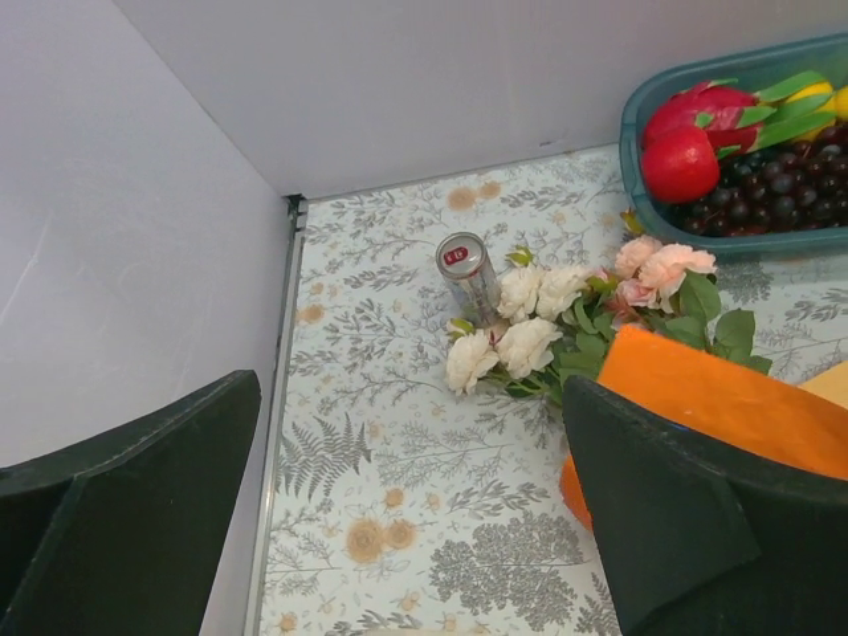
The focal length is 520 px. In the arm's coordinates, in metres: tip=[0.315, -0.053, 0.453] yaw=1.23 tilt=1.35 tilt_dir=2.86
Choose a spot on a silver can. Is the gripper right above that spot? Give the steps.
Silver can: at (469, 274)
Where the gripper would land: (521, 526)
Error right in the image ≈ -0.021 m
Error up in the image ≈ 0.222 m
Image right, in the arm's axes = (cos(yaw), sin(yaw)) = (cos(1.23), sin(1.23)) = (0.334, 0.942)
Image up, in the arm's axes = (-sin(yaw), cos(yaw)) = (-0.942, 0.334)
Move = error right * image right + error up * image up = -0.021 * (0.334, 0.942) + 0.222 * (-0.942, 0.334) = (-0.216, 0.054) m
Goal = tip + move = (0.315, -0.053) + (-0.216, 0.054) = (0.099, 0.001) m
Distance to move = sqrt((-0.216)^2 + 0.054^2) = 0.223 m
Lined up (within 0.02 m)? 0.223 >= 0.02, so no
